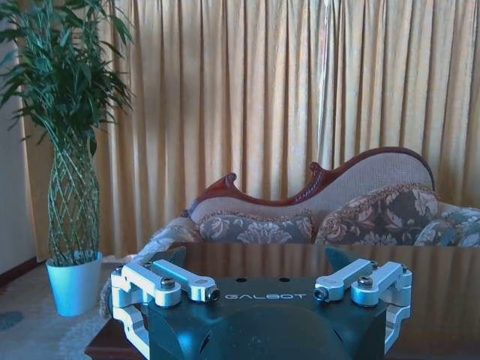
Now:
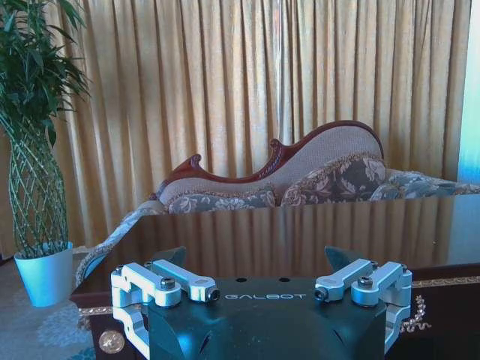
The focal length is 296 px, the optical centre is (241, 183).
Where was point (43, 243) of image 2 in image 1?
[74, 251]
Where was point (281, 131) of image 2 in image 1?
[321, 154]
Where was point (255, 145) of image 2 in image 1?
[292, 167]
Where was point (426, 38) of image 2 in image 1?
out of view
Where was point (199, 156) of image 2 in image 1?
[234, 175]
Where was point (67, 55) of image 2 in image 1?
[115, 69]
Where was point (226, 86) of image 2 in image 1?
[266, 105]
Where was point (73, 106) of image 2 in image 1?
[115, 118]
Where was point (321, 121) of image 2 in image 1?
[364, 146]
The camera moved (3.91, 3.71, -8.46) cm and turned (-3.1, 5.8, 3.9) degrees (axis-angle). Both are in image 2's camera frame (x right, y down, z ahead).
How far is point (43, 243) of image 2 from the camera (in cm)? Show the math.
In image 1: (74, 251)
Lens distortion: small
With the camera's turn undone = (74, 251) rotated by (3.1, -5.8, -3.9) degrees = (39, 251)
Shift in y = 251 − 243 = 8 px, too small to triangulate
Estimated depth ≈ 192.7 cm
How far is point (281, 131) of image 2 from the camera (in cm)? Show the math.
In image 1: (321, 154)
Lens distortion: small
With the camera's turn undone = (321, 154) rotated by (3.1, -5.8, -3.9) degrees = (287, 134)
Shift in x = 287 − 281 = 6 px, too small to triangulate
Estimated depth ≈ 260.4 cm
